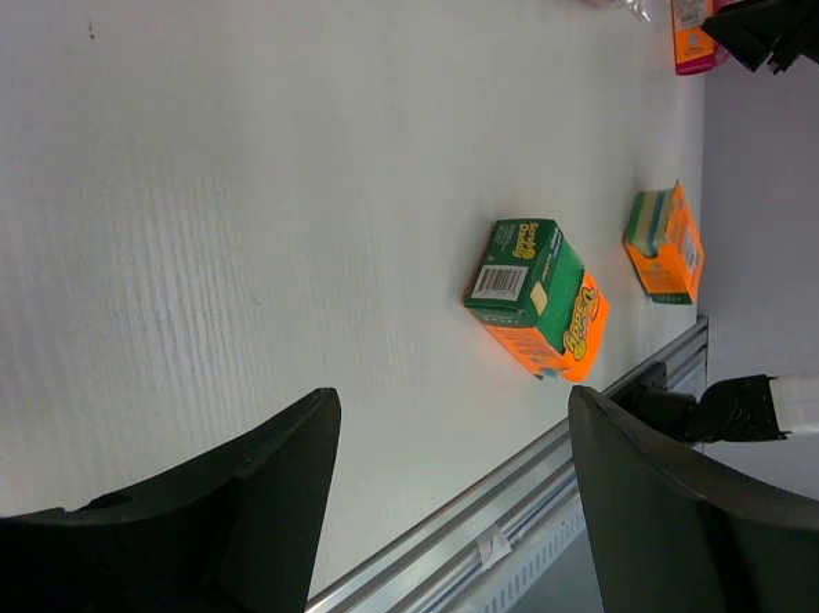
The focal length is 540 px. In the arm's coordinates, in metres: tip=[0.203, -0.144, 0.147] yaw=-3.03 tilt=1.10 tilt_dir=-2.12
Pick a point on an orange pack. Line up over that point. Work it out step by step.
Orange pack: at (665, 245)
Going straight down, the gripper lands at: (218, 359)
Error right in the picture ≈ 0.434 m
Error up in the picture ≈ 0.069 m
Picture right, in the arm's axes = (cos(yaw), sin(yaw)) = (cos(-3.03), sin(-3.03)) = (-0.994, -0.111)
Picture up, in the arm's axes = (-sin(yaw), cos(yaw)) = (0.111, -0.994)
Move = error right × picture right + error up × picture up = 0.434 × (-0.994, -0.111) + 0.069 × (0.111, -0.994) = (-0.424, -0.117) m
Goal = tip + move = (0.203, -0.144) + (-0.424, -0.117) = (-0.221, -0.261) m
Distance to move = √((-0.424)² + (-0.117)²) = 0.440 m
Lined up before the move (within 0.02 m)? 0.440 ≥ 0.02, so no
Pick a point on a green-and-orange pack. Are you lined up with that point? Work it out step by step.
Green-and-orange pack: at (539, 297)
Going straight down, the gripper lands at: (218, 359)
Error right in the picture ≈ 0.191 m
Error up in the picture ≈ 0.023 m
Picture right, in the arm's axes = (cos(yaw), sin(yaw)) = (cos(-3.03), sin(-3.03)) = (-0.994, -0.111)
Picture up, in the arm's axes = (-sin(yaw), cos(yaw)) = (0.111, -0.994)
Move = error right × picture right + error up × picture up = 0.191 × (-0.994, -0.111) + 0.023 × (0.111, -0.994) = (-0.187, -0.044) m
Goal = tip + move = (0.203, -0.144) + (-0.187, -0.044) = (0.016, -0.188) m
Distance to move = √((-0.187)² + (-0.044)²) = 0.192 m
Lined up (within 0.02 m)? 0.192 ≥ 0.02, so no
